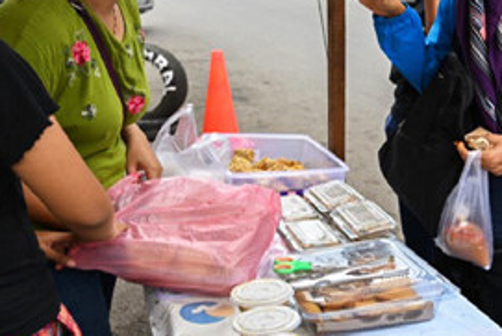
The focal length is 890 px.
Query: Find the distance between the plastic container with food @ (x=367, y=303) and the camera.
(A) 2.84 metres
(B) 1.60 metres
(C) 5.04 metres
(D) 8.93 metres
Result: (B)
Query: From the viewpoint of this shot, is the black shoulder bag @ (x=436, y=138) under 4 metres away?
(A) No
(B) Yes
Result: (B)
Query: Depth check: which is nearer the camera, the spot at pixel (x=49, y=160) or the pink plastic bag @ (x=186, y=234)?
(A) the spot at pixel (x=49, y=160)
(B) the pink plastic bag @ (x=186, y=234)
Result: (A)
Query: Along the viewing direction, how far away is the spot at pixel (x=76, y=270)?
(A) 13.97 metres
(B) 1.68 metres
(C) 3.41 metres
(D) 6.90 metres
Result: (B)
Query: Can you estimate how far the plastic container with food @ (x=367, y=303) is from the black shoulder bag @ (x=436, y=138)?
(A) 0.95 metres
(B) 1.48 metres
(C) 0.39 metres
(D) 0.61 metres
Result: (C)
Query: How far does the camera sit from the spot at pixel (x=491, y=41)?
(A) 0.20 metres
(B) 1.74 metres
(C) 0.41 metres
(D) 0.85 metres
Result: (B)
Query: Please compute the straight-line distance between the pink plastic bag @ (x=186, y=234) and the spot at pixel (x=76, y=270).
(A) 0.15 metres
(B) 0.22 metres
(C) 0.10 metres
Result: (B)
